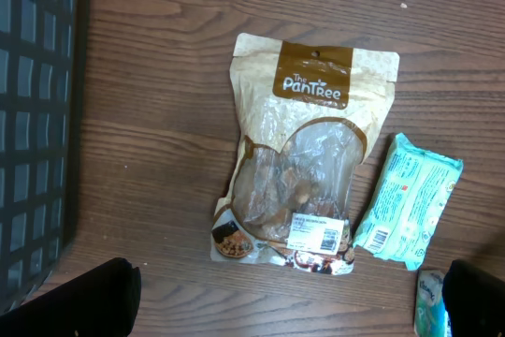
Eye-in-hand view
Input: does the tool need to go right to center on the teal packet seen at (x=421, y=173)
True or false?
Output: True.
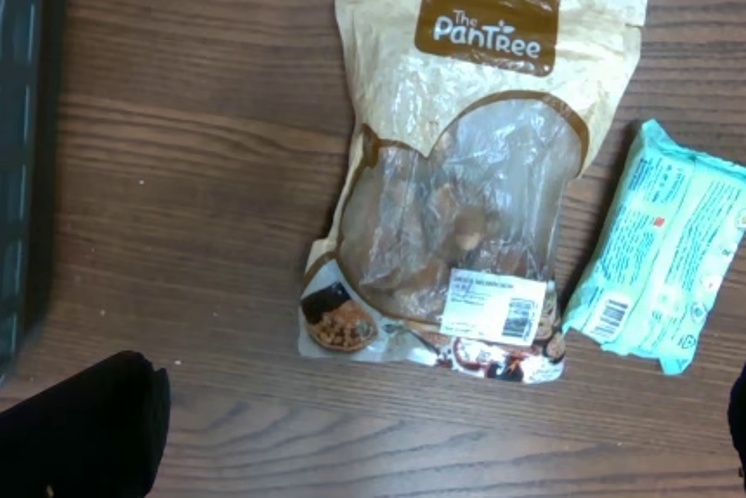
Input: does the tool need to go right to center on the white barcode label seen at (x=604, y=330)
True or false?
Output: True.
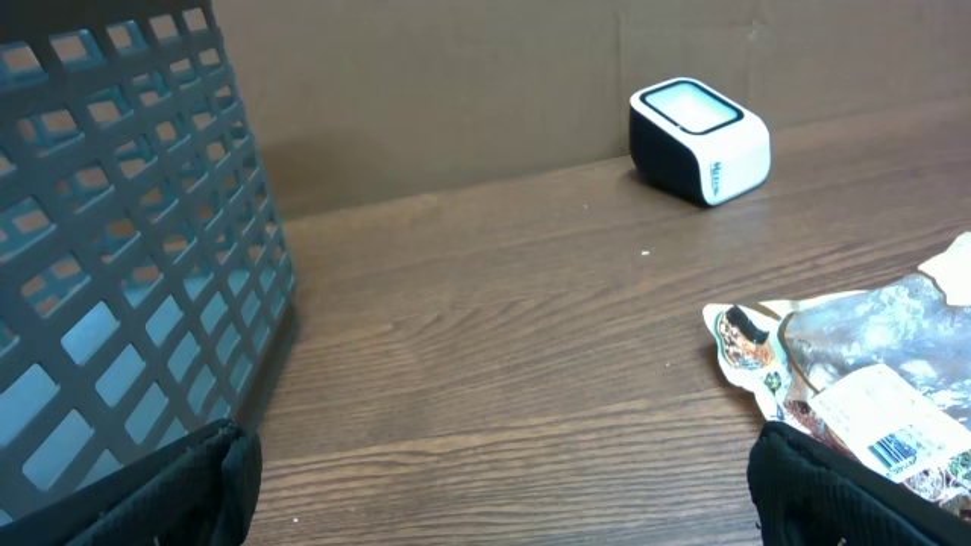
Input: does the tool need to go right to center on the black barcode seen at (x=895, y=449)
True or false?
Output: True.
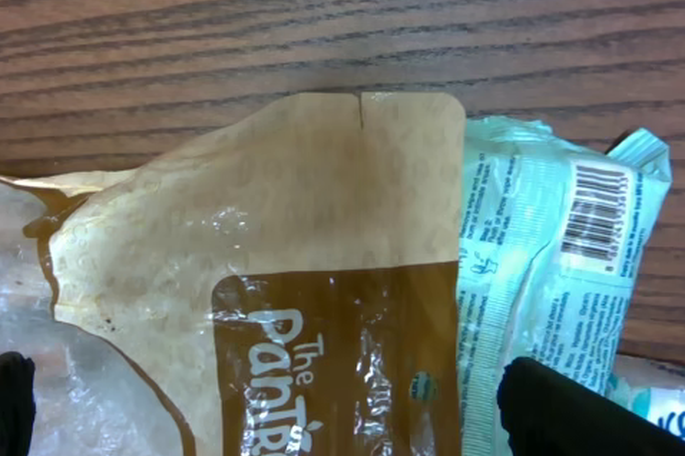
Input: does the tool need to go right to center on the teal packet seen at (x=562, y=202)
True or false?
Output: True.
